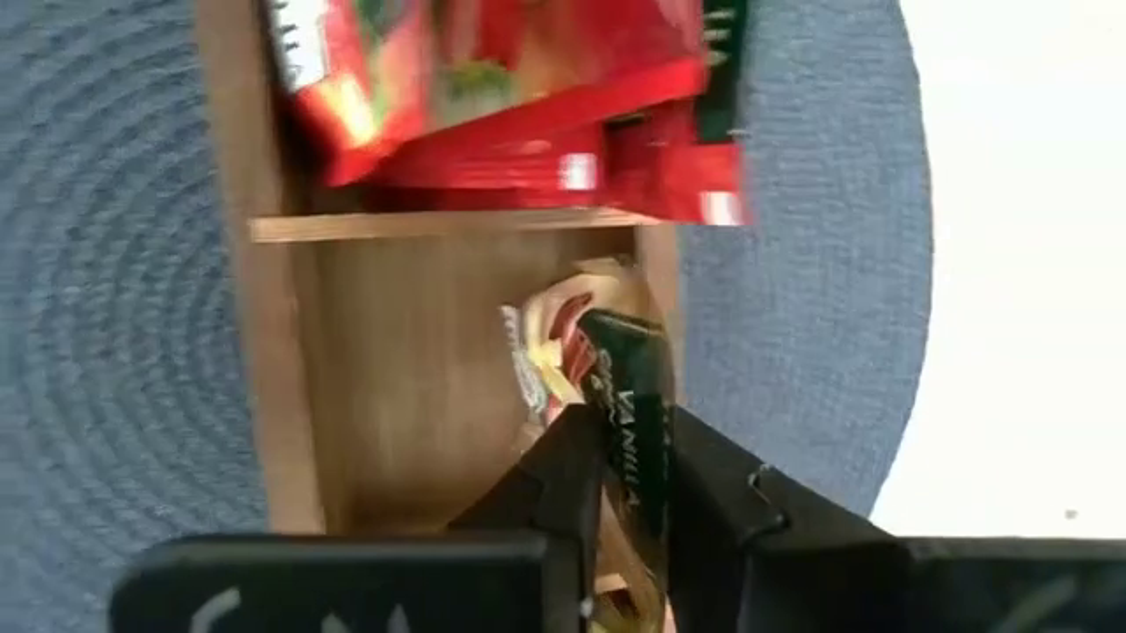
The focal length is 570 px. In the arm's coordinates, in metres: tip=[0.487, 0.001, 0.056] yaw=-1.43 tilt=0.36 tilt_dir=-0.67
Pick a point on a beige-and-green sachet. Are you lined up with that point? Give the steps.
Beige-and-green sachet: at (628, 461)
Going straight down, the gripper lands at: (554, 363)
Gap right in the image ≈ -0.009 m (as if seen from straight overhead; perspective puts the point's pixel right of the landing spot)
Gap up in the image ≈ 0.001 m
Image right, in the arm's axes = (cos(yaw), sin(yaw)) = (cos(-1.43), sin(-1.43)) = (0.140, -0.990)
Image up, in the arm's axes = (-sin(yaw), cos(yaw)) = (0.990, 0.140)
Move = gap right × image right + gap up × image up = -0.009 × (0.140, -0.990) + 0.001 × (0.990, 0.140) = (0.000, 0.009) m
New position = tip + move = (0.487, 0.001) + (0.000, 0.009) = (0.487, 0.010) m
Length of the move = √(0.000² + 0.009²) = 0.009 m
Lined up (within 0.02 m)? 0.009 < 0.02, so yes
